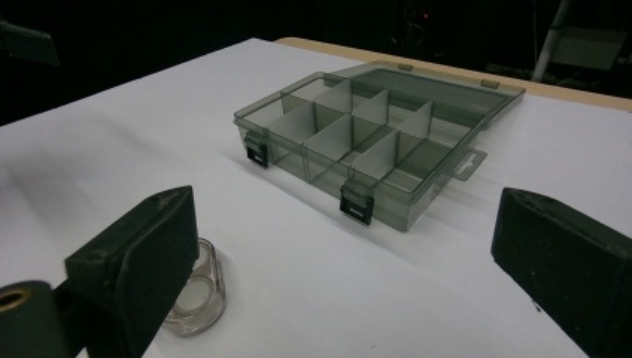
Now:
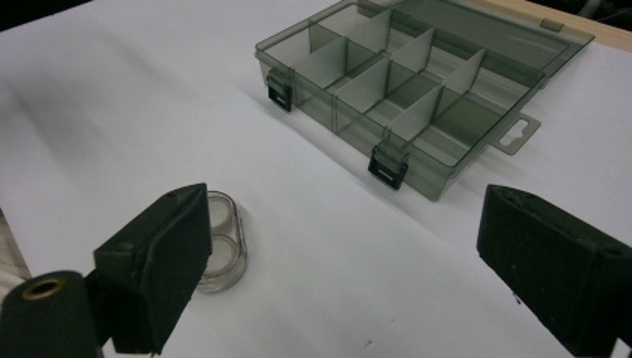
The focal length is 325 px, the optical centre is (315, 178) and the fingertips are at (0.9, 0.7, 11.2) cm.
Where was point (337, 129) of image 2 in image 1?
[310, 178]
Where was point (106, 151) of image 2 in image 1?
[91, 214]
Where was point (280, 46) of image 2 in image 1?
[257, 114]
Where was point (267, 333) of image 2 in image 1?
out of view
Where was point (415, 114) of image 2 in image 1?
[376, 155]
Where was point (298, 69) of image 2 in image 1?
[271, 128]
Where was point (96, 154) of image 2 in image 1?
[81, 217]
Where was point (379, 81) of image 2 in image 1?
[344, 134]
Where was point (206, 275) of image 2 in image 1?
[180, 313]
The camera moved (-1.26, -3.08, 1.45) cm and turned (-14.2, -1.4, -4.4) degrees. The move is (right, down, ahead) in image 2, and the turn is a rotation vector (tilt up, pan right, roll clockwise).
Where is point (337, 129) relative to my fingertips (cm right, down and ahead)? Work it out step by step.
Same point in image 1: (310, 178)
Lens distortion: small
With the camera's turn undone = (310, 178) rotated by (14.2, 1.4, 4.4) degrees = (321, 96)
Parallax in y = 96 - 129 = -33 px
Pixels from centre = 96 - 178 = -82 px
Depth = (focal length * move down - pixels from centre * move ahead) / parallax = (325 * (-3.08) - (-82) * 1.45) / (-33) = (-1001 - (-118.9)) / (-33) = -882.1 / (-33) = 26.7 cm
Right of the camera = (x - centre x) * depth / focal length = (337 - 315) * 26.7 / 325 = 1.8 cm
Down from the camera = (y - centre y) * depth / focal length = (129 - 178) * 26.7 / 325 = -4.0 cm
Offset = (right, down, depth) - fingertips = (1.8, -4.0, 26.7) - (0.9, 0.7, 11.2) = (0.9, -4.7, 15.5) cm
Between the fingers? no
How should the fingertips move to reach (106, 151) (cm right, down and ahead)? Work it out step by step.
Same point in image 1: (91, 214)
Lens distortion: small
With the camera's turn undone = (91, 214) rotated by (14.2, 1.4, 4.4) degrees = (101, 116)
Parallax in y = 116 - 151 = -35 px
Pixels from centre = 116 - 178 = -62 px
Depth = (focal length * move down - pixels from centre * move ahead) / parallax = (325 * (-3.08) - (-62) * 1.45) / (-35) = (-1001 - (-89.9)) / (-35) = -911.1 / (-35) = 26.0 cm
Right of the camera ~ -16.9 cm
Down from the camera ~ -2.2 cm
Offset = (right, down, depth) - fingertips = (-16.9, -2.2, 26.0) - (0.9, 0.7, 11.2) = (-17.8, -2.9, 14.8) cm
Between the fingers? no
